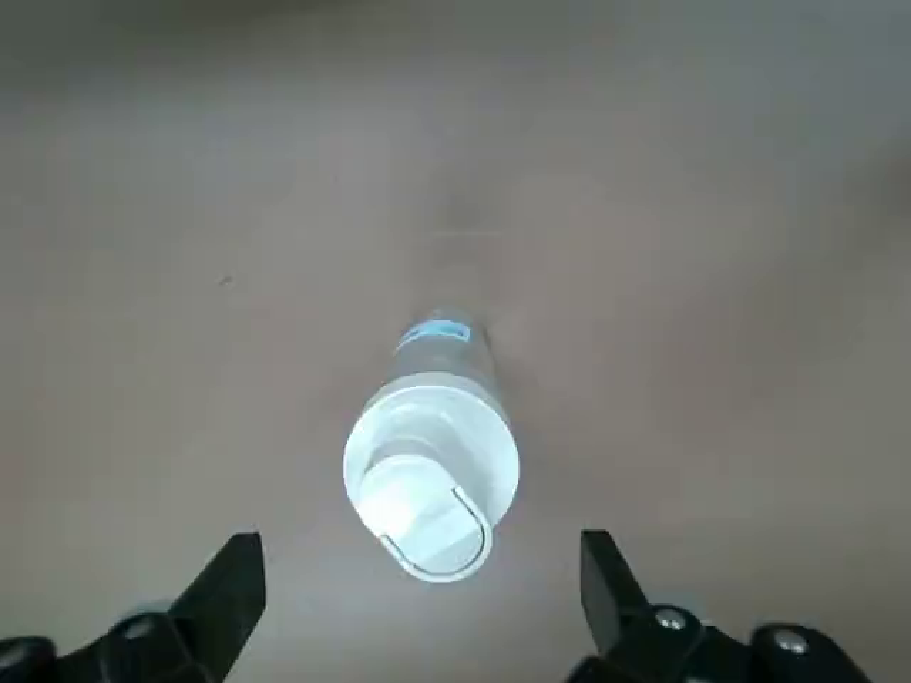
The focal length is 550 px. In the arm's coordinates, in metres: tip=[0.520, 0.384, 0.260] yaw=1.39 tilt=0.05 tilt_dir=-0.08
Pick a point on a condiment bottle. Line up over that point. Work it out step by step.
Condiment bottle: at (432, 470)
Where the gripper would land: (427, 536)
Error right in the image ≈ 0.002 m
Error up in the image ≈ 0.020 m
Image right, in the arm's axes = (cos(yaw), sin(yaw)) = (cos(1.39), sin(1.39)) = (0.180, 0.984)
Image up, in the arm's axes = (-sin(yaw), cos(yaw)) = (-0.984, 0.180)
Move = error right × image right + error up × image up = 0.002 × (0.180, 0.984) + 0.020 × (-0.984, 0.180) = (-0.019, 0.006) m
Target = tip + move = (0.520, 0.384) + (-0.019, 0.006) = (0.501, 0.390) m
Length of the move = √((-0.019)² + 0.006²) = 0.01992 m
Lined up before the move (within 0.02 m)? 0.01992 < 0.02, so yes
